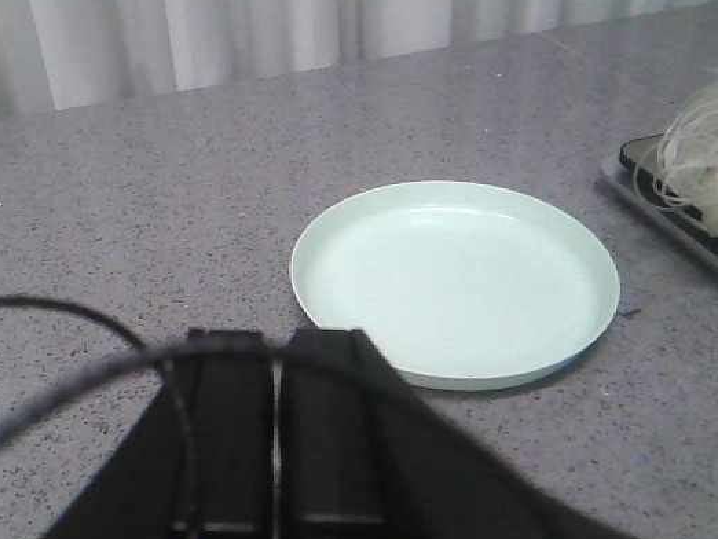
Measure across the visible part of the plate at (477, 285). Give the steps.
Physical size ≈ 17.8 cm
Opposite edges: (293, 286), (618, 286)
Size in the image = 618 − 293 = 325 px
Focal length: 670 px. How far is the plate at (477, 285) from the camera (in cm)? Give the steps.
Distance from the camera = focal length × physical size / size in the image = 670 × 17.8 / 325 = 36.7 cm
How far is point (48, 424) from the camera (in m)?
0.349
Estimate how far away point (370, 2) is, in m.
0.733
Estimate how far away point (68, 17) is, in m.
0.657
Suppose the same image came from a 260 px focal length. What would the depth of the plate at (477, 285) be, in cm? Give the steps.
Distance from the camera = focal length × physical size / size in the image = 260 × 17.8 / 325 = 14.2 cm
